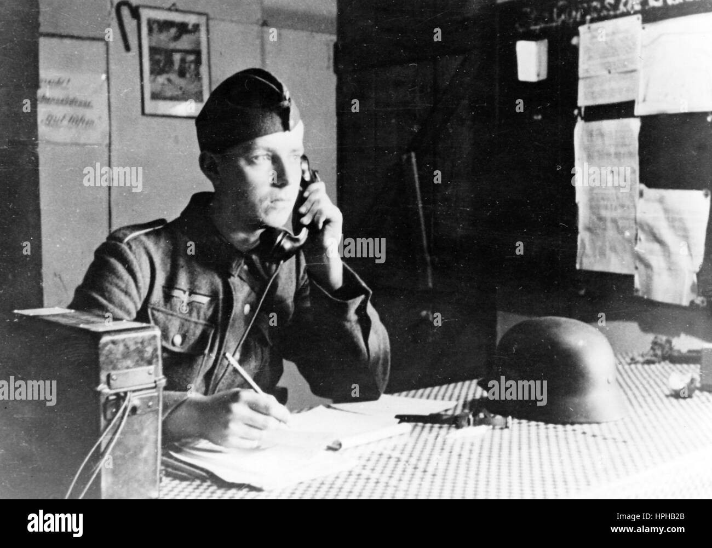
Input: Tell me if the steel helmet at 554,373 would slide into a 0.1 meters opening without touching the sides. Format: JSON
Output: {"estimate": false}
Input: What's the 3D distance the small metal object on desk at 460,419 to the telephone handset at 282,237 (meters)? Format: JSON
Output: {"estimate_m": 0.52}
